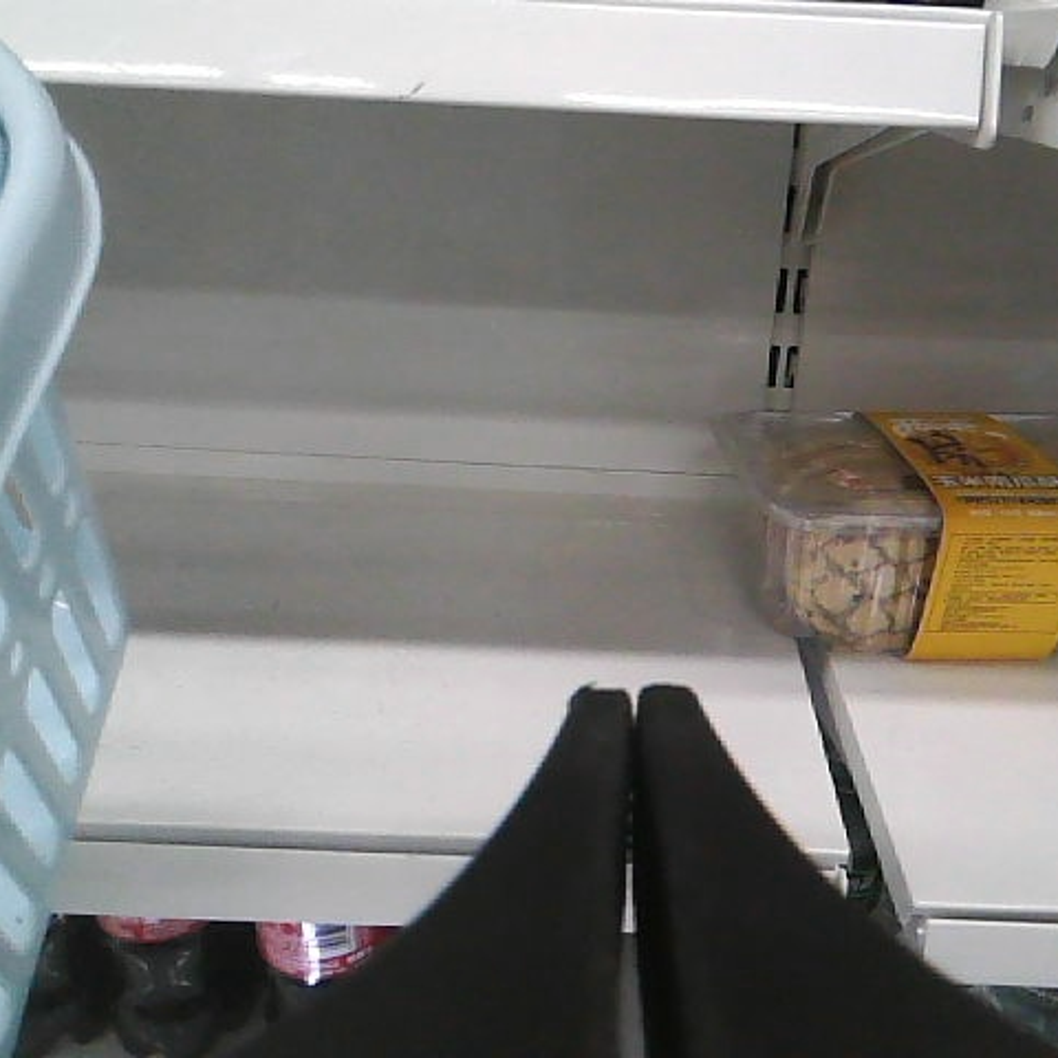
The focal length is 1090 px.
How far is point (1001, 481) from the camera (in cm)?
52.5
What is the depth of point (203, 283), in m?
0.673
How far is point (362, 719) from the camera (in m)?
0.482
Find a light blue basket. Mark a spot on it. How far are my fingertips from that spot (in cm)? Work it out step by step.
Where the fingertips would meet: at (644, 767), depth ≈ 12.0 cm
Light blue basket: at (27, 627), depth ≈ 21.2 cm
Ahead = object depth - fingertip depth = 21.2 - 12.0 = 9.2 cm
Right of the fingertips ≈ -11.9 cm
Down from the fingertips ≈ -0.5 cm
Total distance = sqrt(ahead^2 + right^2 + down^2) = sqrt(9.2^2 + (-11.9)^2 + (-0.5)^2) = 15.0 cm
